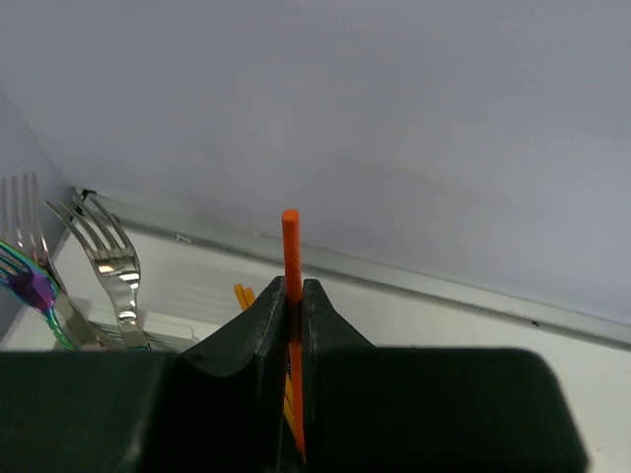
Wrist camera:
Depth-wise, of the surface at (386, 262) and the iridescent fork near (35, 286), the nearer is the iridescent fork near (35, 286).
Of the surface at (393, 420) and the surface at (545, 293), the one with the larger depth is the surface at (545, 293).
Relative to the surface at (117, 250), the surface at (188, 153) is further back by 12.1 centimetres.
The camera sees the surface at (232, 164) at a depth of 31.9 centimetres.
Measured point to point, the iridescent fork near (35, 286) and the surface at (188, 153) are 16.7 centimetres apart.
The surface at (503, 155) is at a depth of 25.1 centimetres.
